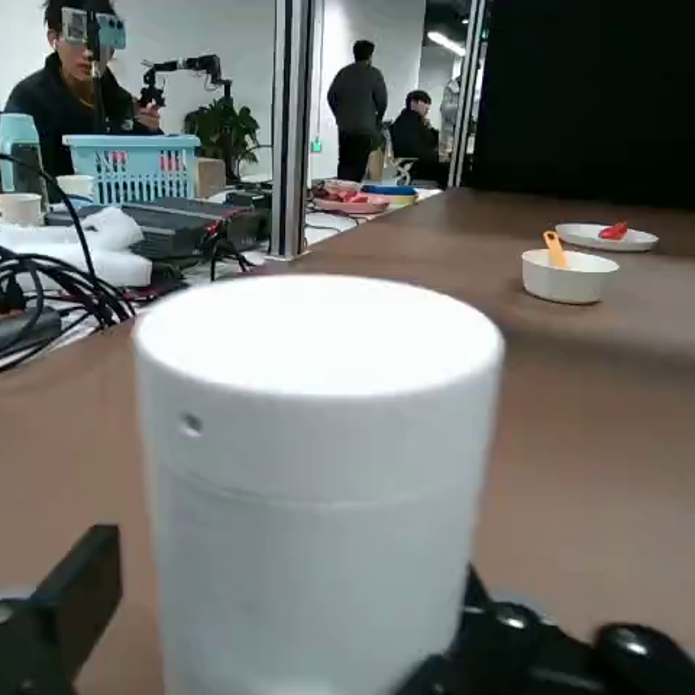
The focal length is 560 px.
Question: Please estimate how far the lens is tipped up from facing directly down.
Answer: 68 deg.

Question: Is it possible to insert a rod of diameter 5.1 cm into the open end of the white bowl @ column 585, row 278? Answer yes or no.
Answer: Yes.

